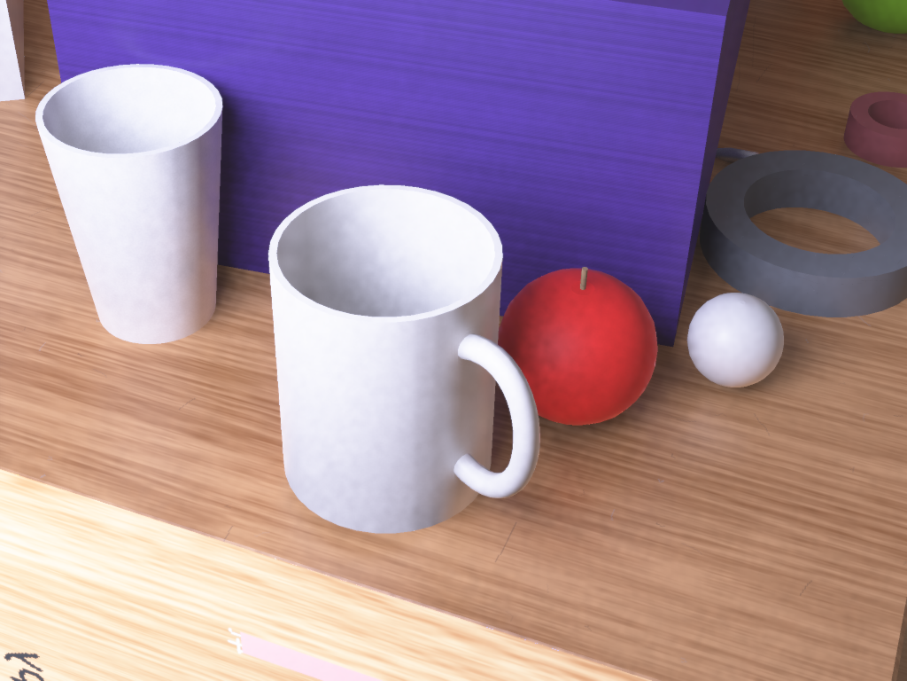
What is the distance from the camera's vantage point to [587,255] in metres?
0.65

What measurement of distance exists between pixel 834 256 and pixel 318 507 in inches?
11.24

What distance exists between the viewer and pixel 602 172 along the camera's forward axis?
0.62m

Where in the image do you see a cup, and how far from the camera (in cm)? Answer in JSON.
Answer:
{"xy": [140, 197], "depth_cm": 59.5}

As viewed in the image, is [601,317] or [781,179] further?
[781,179]

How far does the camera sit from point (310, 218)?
1.829 ft

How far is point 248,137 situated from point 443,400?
7.53 inches

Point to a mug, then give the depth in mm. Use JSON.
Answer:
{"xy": [395, 380], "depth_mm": 517}

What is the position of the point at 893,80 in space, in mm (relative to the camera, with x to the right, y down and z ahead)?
(272, -161, 870)

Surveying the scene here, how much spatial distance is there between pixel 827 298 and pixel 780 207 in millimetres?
94

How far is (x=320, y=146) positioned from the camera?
64.6 cm

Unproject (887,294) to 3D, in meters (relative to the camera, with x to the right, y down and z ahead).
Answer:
(0.211, -0.022, 0.684)

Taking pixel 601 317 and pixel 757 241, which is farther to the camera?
pixel 757 241

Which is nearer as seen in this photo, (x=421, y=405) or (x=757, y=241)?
(x=421, y=405)

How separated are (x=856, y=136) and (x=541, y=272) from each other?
247mm

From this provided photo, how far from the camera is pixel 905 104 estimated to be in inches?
31.92

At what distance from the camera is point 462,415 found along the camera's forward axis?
0.55 metres

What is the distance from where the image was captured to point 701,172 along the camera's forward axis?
612mm

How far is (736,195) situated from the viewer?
72.3 centimetres
